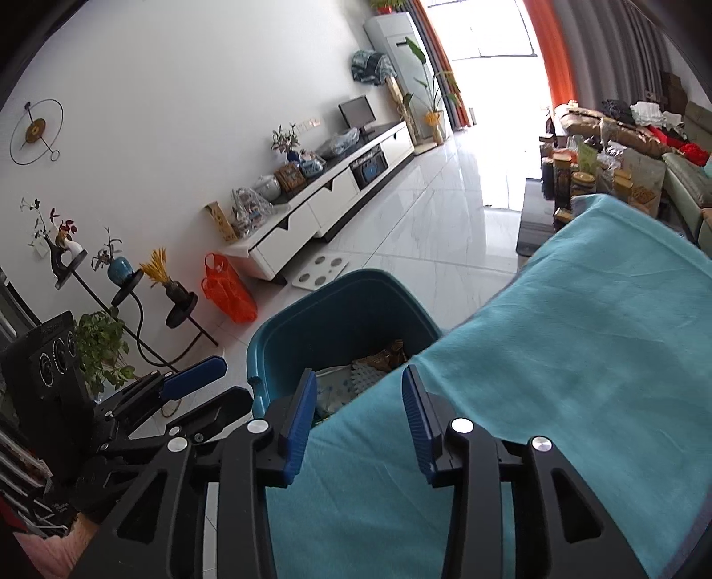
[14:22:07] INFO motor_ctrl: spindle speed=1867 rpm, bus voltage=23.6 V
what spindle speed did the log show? 1867 rpm
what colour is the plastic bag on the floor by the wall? bright orange-red
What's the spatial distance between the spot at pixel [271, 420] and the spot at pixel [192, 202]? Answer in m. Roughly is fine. Measured in 3D, the distance from the spot at pixel [271, 420] to the spot at pixel [192, 202] is 1.8 m.
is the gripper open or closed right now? it's open, with a clear gap between its two fingers.
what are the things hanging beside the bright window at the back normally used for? blocking light and giving privacy
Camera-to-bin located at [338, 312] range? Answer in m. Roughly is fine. The estimated depth of the bin located at [338, 312] from the camera is 0.3 m.
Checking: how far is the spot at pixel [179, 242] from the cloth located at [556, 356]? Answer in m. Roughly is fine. The vector from the spot at pixel [179, 242] to the cloth located at [556, 356] has a length of 1.8 m.
